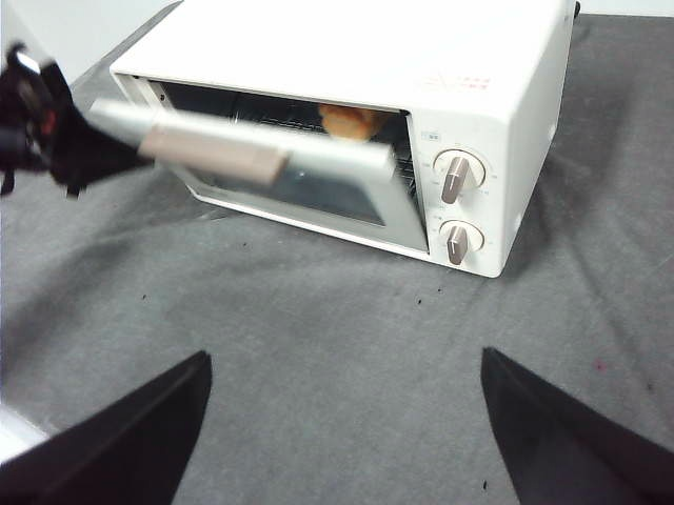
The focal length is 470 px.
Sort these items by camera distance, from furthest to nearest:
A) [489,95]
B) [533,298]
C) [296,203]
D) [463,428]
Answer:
1. [296,203]
2. [533,298]
3. [463,428]
4. [489,95]

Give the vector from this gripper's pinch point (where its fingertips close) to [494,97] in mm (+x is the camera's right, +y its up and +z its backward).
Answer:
(91, 125, -173)

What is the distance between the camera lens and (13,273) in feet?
1.977

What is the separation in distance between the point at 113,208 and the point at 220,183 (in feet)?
0.621

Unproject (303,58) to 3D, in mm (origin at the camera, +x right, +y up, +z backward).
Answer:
(-33, 151, -374)

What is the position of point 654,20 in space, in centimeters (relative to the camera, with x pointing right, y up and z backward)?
(41.3, 30.9, -63.3)

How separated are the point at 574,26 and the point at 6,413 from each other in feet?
2.724

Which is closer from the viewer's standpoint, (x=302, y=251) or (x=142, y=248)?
(x=302, y=251)

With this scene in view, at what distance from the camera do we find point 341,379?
0.424m

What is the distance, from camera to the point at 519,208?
416 millimetres

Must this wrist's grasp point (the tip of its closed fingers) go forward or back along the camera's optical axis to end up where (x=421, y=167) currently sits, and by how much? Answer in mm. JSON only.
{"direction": "forward", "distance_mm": 226}

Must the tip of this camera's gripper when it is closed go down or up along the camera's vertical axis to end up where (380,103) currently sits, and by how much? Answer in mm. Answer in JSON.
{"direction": "up", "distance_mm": 130}

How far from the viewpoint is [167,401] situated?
0.097 meters

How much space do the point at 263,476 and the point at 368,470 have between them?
0.282 ft

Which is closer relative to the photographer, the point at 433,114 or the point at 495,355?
the point at 495,355

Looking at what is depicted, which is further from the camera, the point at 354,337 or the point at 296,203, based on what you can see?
the point at 296,203

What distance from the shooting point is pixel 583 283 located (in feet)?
1.409

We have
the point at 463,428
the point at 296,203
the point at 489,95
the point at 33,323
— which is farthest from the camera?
the point at 33,323

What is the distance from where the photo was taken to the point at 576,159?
518 millimetres

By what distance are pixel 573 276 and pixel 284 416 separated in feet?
0.946

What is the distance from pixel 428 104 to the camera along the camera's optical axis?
30.7 cm

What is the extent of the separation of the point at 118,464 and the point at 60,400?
47.5 centimetres

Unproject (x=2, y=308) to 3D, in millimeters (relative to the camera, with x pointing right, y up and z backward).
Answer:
(-408, -69, -567)

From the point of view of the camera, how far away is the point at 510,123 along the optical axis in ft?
0.952

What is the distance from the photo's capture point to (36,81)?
1.270ft

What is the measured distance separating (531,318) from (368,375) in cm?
15.3

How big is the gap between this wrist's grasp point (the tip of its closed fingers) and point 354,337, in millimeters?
327
